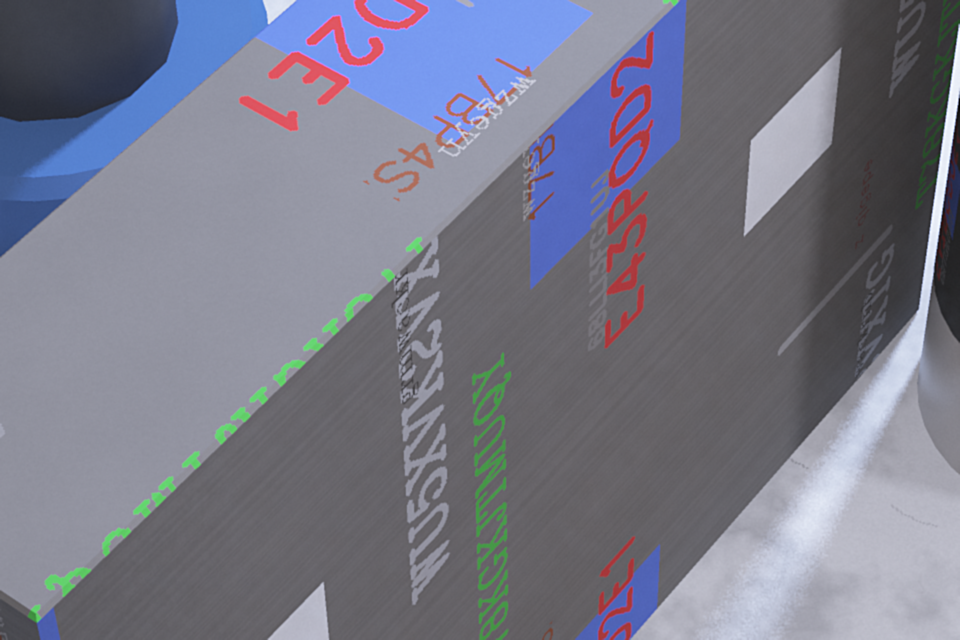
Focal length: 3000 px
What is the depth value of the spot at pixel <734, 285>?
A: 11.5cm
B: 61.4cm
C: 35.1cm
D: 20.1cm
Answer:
B
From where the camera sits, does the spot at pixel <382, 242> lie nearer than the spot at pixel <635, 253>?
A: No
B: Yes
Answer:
B
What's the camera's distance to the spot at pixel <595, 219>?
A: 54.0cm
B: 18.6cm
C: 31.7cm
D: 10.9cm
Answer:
A
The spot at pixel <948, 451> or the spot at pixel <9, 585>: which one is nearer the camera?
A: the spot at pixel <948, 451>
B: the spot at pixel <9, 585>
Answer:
B
